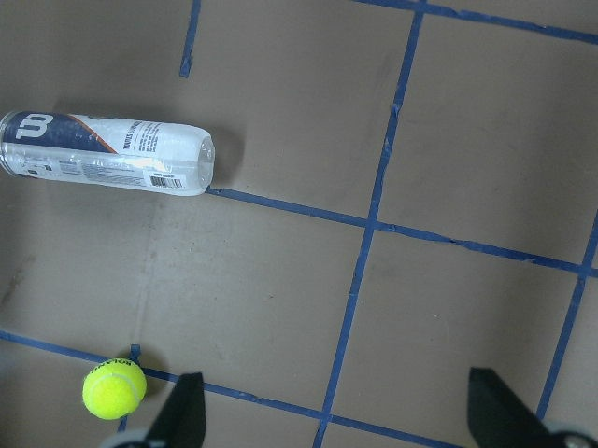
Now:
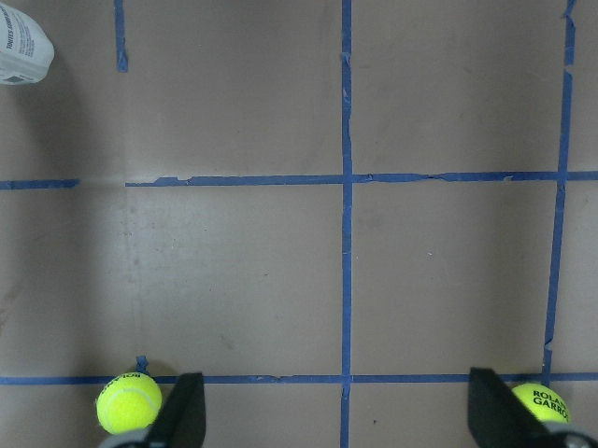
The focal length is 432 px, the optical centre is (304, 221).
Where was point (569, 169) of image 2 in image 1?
[593, 265]
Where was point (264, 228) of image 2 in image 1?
[280, 252]
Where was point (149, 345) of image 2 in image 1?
[145, 337]
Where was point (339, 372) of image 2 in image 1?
[320, 409]
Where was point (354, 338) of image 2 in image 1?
[342, 379]
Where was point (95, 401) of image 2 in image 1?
[84, 378]
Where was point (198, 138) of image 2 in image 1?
[238, 153]
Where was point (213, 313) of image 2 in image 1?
[213, 321]
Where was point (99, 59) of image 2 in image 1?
[165, 60]
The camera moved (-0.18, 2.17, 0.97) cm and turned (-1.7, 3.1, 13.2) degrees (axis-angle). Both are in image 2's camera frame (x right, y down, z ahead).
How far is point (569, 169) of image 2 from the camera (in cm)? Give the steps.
Match in image 1: (593, 265)
Lens distortion: small
With the camera's turn undone = (593, 265) rotated by (1.7, -3.1, -13.2) degrees = (561, 189)
Disparity in y = 189 - 169 = 20 px
Pixels from centre = 189 - 221 = -32 px
Depth = (focal length * move down - pixels from centre * move ahead) / disparity = (432 * 2.17 - (-32) * 0.97) / 20 = (937.44 - (-31.04)) / 20 = 968.48 / 20 = 48.4 cm
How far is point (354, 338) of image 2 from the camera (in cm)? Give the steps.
Match in image 1: (342, 379)
Lens distortion: small
With the camera's turn undone = (342, 379) rotated by (1.7, -3.1, -13.2) degrees = (352, 354)
Disparity in y = 354 - 338 = 16 px
Pixels from centre = 354 - 221 = 133 px
Depth = (focal length * move down - pixels from centre * move ahead) / disparity = (432 * 2.17 - 133 * 0.97) / 16 = (937.44 - 129.01) / 16 = 808.43 / 16 = 50.5 cm
